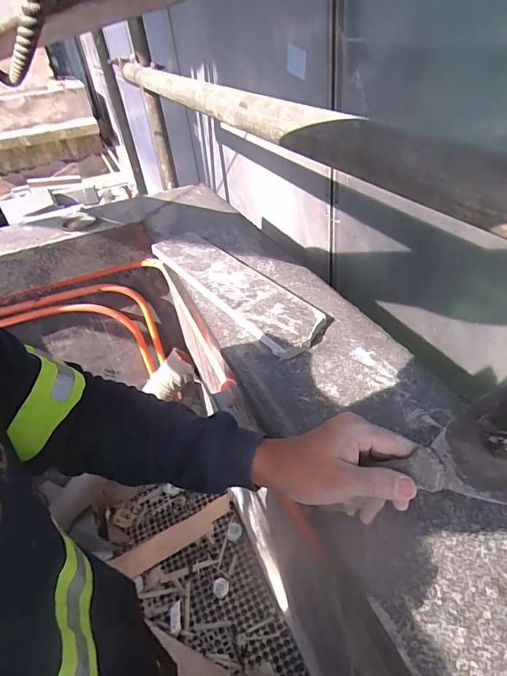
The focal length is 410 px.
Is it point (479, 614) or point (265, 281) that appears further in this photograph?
point (265, 281)

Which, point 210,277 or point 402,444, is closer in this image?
point 402,444

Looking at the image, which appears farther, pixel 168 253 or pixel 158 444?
pixel 168 253

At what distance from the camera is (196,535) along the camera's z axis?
147.6 cm

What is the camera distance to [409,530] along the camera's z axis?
349 mm

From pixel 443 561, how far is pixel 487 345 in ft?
1.380

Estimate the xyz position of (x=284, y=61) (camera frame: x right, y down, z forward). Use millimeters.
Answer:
(73, -646, 952)

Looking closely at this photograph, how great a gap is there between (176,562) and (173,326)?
0.822 metres

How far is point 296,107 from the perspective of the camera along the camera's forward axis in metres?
0.432

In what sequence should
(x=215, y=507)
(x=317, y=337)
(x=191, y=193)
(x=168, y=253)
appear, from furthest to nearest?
1. (x=215, y=507)
2. (x=191, y=193)
3. (x=168, y=253)
4. (x=317, y=337)

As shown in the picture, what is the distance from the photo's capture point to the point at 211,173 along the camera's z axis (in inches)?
68.62

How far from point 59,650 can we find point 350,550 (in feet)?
0.728

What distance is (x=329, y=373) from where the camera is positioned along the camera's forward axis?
0.515 metres

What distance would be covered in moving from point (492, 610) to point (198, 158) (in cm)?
185.6

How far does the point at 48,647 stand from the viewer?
24.3 cm

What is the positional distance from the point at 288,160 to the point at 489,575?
0.988 m

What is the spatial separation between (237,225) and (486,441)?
716 mm

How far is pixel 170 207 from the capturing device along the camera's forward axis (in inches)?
41.72

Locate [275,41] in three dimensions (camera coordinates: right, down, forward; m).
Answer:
(0.050, -0.669, 0.918)

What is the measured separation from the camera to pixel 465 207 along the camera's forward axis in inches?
10.01

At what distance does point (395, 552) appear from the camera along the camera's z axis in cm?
33.6

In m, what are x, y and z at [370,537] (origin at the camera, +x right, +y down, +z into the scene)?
(0.100, 0.171, 0.348)

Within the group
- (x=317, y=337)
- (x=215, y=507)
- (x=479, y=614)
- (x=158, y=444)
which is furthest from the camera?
(x=215, y=507)
